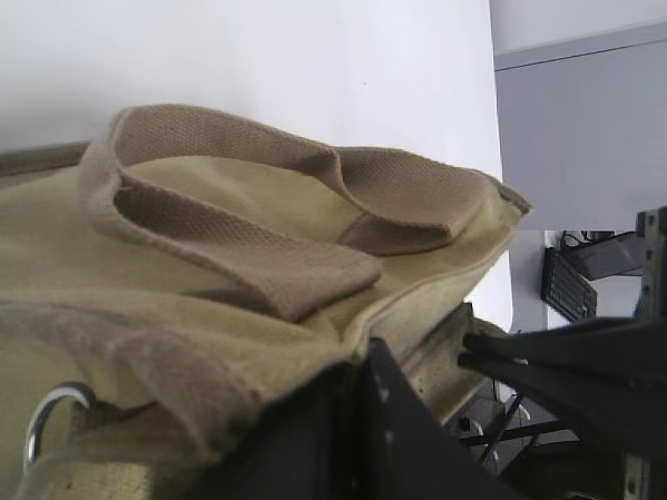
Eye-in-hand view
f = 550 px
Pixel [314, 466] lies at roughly 7.3 centimeters from the camera.
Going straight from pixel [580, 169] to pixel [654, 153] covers 14.0 centimeters.
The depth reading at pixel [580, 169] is 118.7 centimeters.
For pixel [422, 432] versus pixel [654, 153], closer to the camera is pixel [422, 432].
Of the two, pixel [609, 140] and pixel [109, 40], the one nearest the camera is pixel [109, 40].
